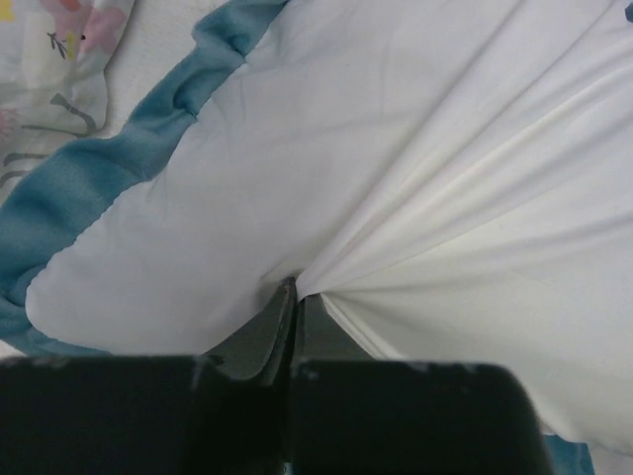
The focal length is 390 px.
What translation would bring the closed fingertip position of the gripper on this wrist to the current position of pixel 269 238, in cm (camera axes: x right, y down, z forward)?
(-1.6, -1.9, 3.6)

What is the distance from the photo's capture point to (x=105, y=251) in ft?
0.63

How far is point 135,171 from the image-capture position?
20.1cm

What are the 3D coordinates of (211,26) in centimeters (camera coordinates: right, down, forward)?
(-5.5, -11.5, 20.5)

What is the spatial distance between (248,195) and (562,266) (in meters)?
0.15

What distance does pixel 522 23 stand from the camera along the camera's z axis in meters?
0.19

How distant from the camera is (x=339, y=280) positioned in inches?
6.32

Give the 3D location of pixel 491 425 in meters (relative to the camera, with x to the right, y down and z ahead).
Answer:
(0.014, 0.014, 0.030)

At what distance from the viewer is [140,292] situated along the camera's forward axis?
18.8 cm

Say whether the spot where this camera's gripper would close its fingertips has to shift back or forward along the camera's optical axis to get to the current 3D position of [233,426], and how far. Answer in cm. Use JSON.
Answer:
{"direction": "back", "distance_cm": 10.1}

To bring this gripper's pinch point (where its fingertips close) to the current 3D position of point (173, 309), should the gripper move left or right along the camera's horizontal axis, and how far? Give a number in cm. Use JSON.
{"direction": "left", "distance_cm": 6.3}

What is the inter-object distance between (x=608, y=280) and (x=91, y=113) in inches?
11.74

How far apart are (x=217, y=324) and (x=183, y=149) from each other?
0.09 m

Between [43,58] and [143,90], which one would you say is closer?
[43,58]

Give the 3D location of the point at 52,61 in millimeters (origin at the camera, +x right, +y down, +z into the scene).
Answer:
(-135, -93, 198)

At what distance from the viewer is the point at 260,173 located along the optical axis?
0.19 m

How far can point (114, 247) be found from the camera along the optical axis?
191mm

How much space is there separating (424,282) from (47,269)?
182 mm

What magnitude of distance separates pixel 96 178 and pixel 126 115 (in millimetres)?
90

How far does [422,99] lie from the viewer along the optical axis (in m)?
0.18

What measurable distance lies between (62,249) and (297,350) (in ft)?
0.55

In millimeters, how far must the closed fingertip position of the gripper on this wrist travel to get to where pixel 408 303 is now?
55

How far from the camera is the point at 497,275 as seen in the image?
18.1cm
